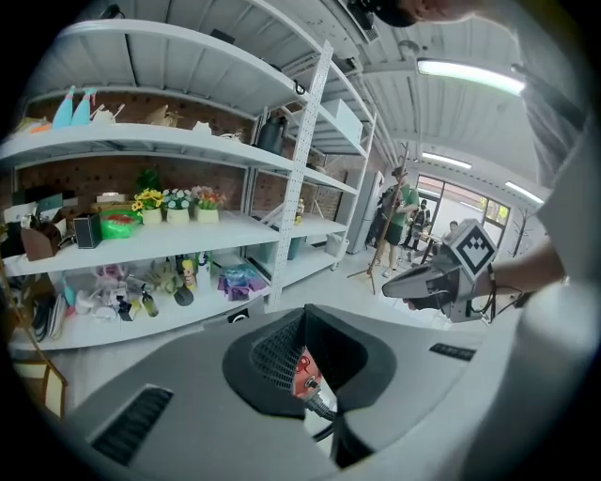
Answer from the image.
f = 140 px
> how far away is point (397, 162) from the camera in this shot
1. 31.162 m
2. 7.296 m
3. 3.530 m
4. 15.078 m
3
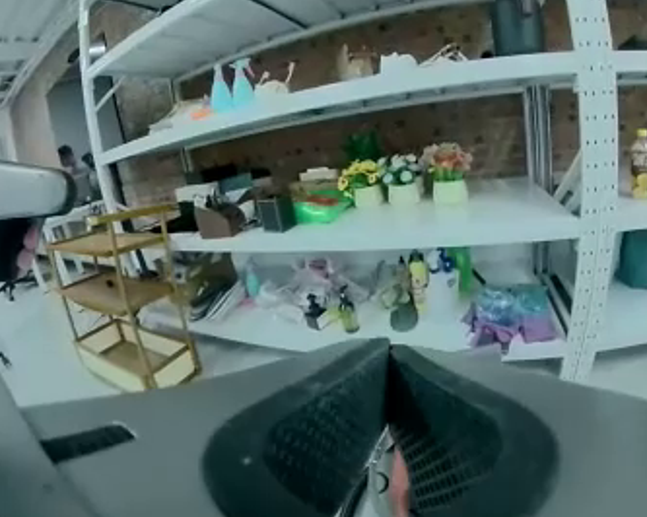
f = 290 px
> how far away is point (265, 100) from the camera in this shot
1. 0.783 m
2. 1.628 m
1
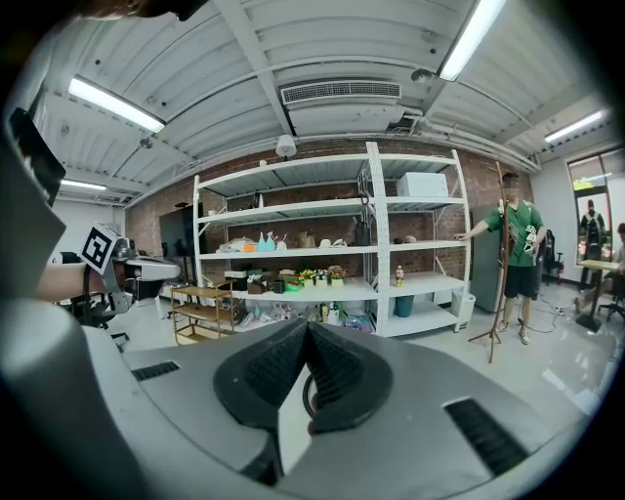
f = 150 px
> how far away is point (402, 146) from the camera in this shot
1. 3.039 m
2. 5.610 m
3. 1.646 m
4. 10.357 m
3
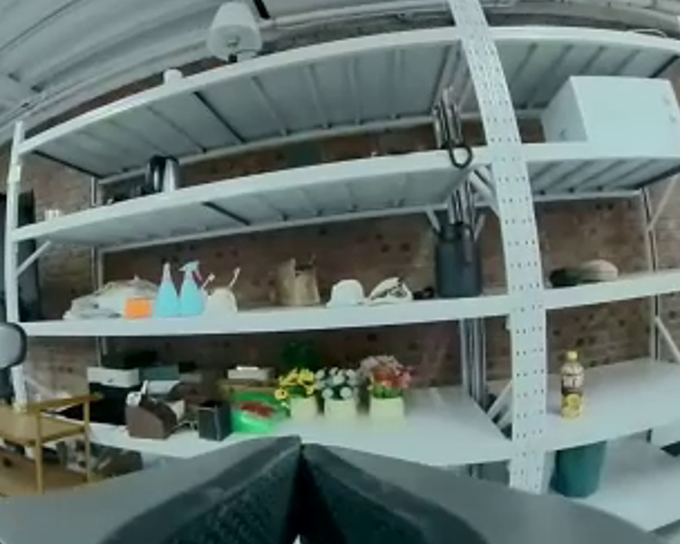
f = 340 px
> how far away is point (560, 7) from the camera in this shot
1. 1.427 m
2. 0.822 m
1
